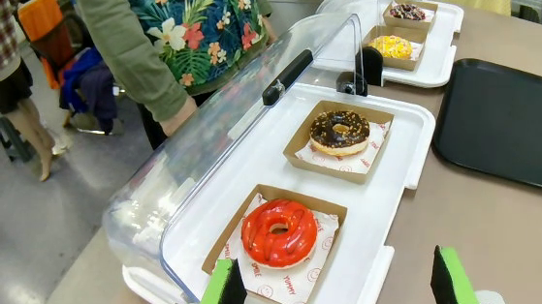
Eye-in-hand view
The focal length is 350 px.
Depth of the black tray seen at <505, 126> from the viewer? Answer in inches. By my estimate, the black tray seen at <505, 126> is 22.1 in from the camera.
The cardboard box seen at <301, 138> from the red-glazed donut seen at <278, 230>, distance? Answer in inches. As the crow flies, the cardboard box seen at <301, 138> to the red-glazed donut seen at <278, 230> is 6.7 in.
What's the minimum gripper opening that fits around the red-glazed donut seen at <278, 230>? Answer in inches. The width of the red-glazed donut seen at <278, 230> is 3.7 in.
Distance between the black tray seen at <505, 126> and the white paper liner seen at <289, 287> please
Answer in inches. A string stretched from the black tray seen at <505, 126> to the white paper liner seen at <289, 287> would measure 18.1 in.
